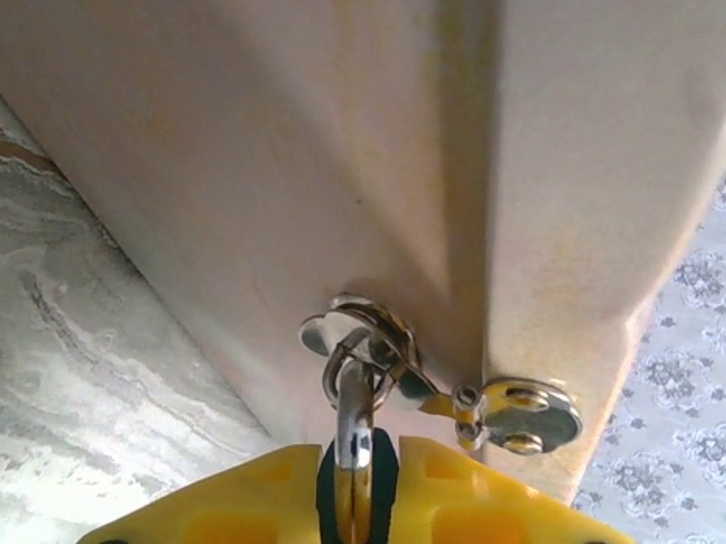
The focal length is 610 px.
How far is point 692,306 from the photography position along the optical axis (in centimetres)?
68.2

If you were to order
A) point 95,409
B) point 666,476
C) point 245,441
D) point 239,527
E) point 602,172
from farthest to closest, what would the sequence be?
point 666,476 > point 245,441 > point 95,409 > point 239,527 > point 602,172

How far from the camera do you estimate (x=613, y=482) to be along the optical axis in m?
0.661

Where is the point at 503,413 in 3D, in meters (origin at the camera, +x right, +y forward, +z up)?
(0.018, 0.079, -0.018)

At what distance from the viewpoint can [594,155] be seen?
0.048 metres

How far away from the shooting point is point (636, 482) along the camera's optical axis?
65.5cm

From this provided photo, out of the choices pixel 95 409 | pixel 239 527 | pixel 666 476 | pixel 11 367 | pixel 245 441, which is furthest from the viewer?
pixel 666 476

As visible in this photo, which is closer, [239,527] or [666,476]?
[239,527]

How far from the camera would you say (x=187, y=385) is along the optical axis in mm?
146

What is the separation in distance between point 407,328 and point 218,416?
0.097 m

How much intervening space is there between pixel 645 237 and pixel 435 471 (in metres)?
0.042

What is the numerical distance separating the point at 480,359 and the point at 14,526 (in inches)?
3.60

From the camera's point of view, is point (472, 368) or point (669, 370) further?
point (669, 370)

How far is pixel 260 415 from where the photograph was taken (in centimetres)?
17.5

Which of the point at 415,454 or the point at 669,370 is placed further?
the point at 669,370

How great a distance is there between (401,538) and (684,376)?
2.291 ft

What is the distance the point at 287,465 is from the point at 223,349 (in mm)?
58

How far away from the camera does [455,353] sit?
8.1 cm

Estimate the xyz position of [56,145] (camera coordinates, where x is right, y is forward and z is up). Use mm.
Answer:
(-45, 88, 19)

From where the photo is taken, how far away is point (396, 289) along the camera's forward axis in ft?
0.253

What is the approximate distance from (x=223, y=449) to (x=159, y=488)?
0.025 m

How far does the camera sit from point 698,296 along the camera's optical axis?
2.241ft

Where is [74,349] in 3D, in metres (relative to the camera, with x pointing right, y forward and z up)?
(-0.053, 0.110, -0.014)
